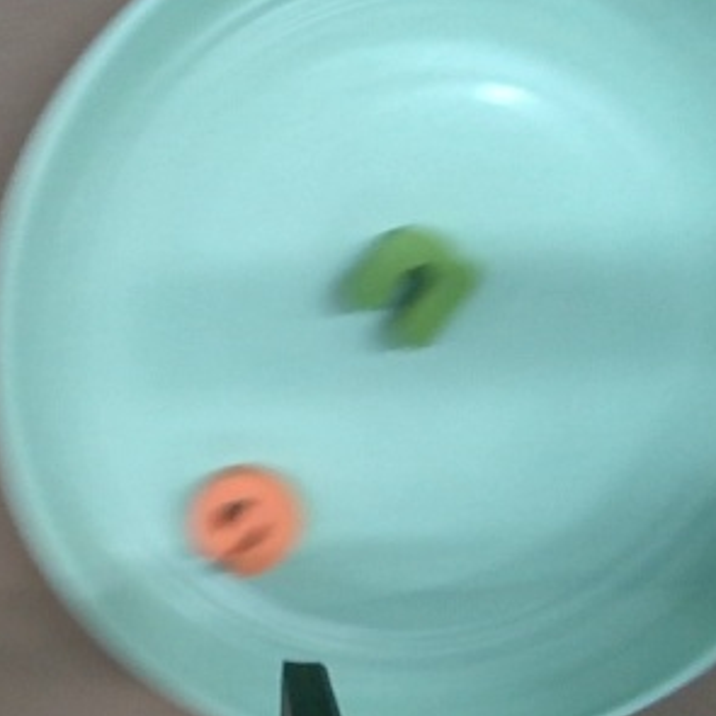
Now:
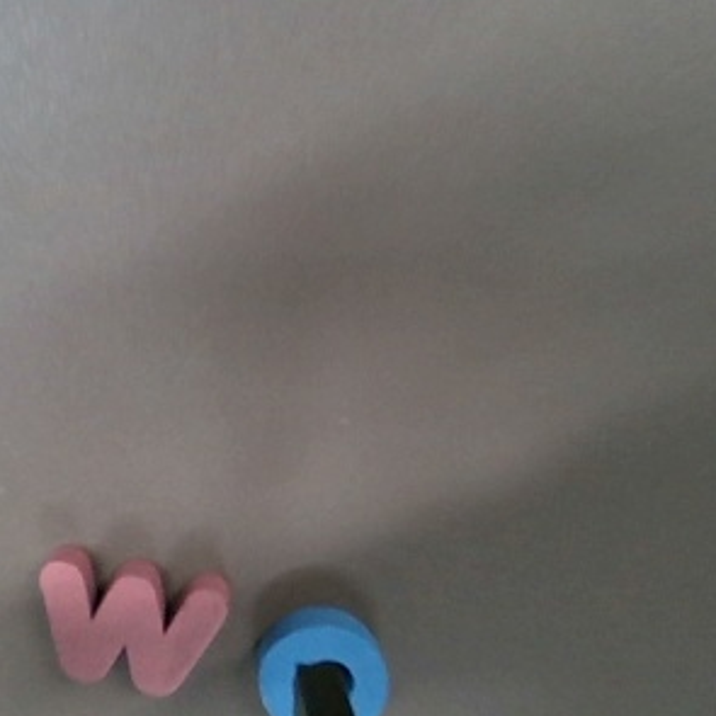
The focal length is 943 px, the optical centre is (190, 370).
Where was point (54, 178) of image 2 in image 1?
out of view
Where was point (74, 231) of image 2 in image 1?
out of view
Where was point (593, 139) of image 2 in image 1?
out of view
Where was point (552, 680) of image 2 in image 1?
out of view
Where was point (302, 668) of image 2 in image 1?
on the gripper
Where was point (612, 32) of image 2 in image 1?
out of view
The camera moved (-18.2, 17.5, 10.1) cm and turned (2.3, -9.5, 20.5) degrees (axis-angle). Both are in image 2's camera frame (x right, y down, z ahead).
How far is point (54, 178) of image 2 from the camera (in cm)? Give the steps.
Same point in image 1: out of view, so can't triangulate
Depth by eye ≈ 17.0 cm
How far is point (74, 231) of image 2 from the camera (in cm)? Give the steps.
Same point in image 1: out of view, so can't triangulate
Depth by eye ≈ 17.2 cm
